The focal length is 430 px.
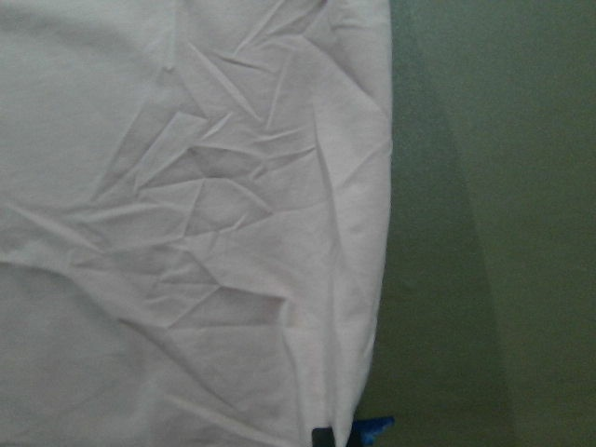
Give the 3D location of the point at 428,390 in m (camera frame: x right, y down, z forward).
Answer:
(0.054, 0.070, 0.180)

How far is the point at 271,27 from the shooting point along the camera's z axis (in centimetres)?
20.7

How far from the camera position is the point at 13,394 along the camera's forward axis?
193mm

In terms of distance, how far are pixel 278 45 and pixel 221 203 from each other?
8.1cm

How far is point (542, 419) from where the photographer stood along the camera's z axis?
17.5cm

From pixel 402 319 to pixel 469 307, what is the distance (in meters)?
0.029

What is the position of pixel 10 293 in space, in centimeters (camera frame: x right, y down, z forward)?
(-13.3, 3.3, 19.8)

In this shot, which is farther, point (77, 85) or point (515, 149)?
point (77, 85)

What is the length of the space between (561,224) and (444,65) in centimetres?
8.7

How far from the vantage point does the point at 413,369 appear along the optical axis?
18.1 centimetres

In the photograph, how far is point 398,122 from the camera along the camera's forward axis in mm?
196

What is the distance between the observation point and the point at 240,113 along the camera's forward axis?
20.2 centimetres

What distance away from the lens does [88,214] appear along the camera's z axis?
20.1 centimetres

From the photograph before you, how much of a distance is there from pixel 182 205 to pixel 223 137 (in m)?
0.037

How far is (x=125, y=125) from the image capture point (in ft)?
0.676

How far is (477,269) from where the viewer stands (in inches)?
7.27

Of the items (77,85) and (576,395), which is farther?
(77,85)

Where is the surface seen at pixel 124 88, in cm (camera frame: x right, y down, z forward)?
(-8.4, -6.4, 20.8)

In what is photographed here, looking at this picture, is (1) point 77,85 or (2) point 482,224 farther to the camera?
(1) point 77,85

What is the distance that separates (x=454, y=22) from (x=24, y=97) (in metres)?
0.210

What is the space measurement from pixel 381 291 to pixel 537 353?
6.8 centimetres
